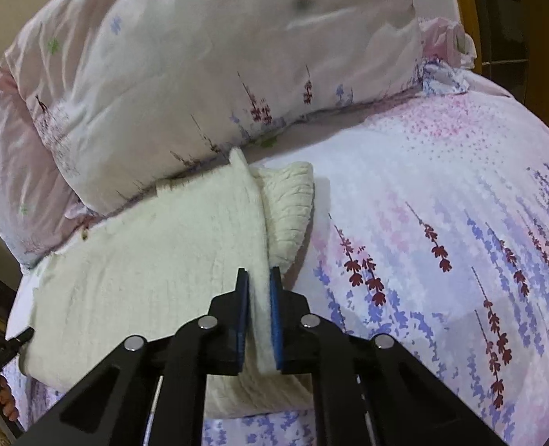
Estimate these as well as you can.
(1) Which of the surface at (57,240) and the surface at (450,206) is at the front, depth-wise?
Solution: The surface at (450,206).
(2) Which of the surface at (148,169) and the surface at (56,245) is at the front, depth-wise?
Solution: The surface at (148,169).
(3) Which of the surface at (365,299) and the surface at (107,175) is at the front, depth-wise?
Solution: The surface at (365,299).
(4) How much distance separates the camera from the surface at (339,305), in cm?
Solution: 13.6 centimetres.
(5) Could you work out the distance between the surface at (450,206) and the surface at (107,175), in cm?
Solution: 35.2 centimetres.
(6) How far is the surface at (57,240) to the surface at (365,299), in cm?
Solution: 52.3 centimetres.
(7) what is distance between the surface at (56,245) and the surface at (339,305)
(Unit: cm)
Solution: 52.8 centimetres.
